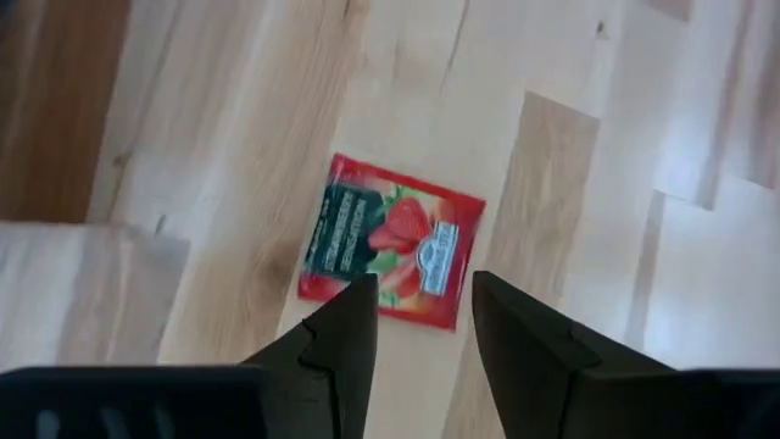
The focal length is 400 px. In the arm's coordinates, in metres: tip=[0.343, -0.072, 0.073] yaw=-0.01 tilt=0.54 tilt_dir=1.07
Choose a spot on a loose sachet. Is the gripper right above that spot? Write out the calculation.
Loose sachet: pixel (390, 259)
Going straight down, the gripper lands at: (371, 284)
Error right in the image ≈ 0.008 m
Error up in the image ≈ 0.012 m
Image right, in the arm's axes = (cos(yaw), sin(yaw)) = (cos(-0.01), sin(-0.01)) = (1.000, -0.010)
Image up, in the arm's axes = (-sin(yaw), cos(yaw)) = (0.010, 1.000)
Move = error right × image right + error up × image up = 0.008 × (1.000, -0.010) + 0.012 × (0.010, 1.000) = (0.008, 0.012) m
Target = tip + move = (0.343, -0.072) + (0.008, 0.012) = (0.351, -0.060) m
Length of the move = √(0.008² + 0.012²) = 0.014 m
Lined up (within 0.02 m)? 0.014 < 0.02, so yes
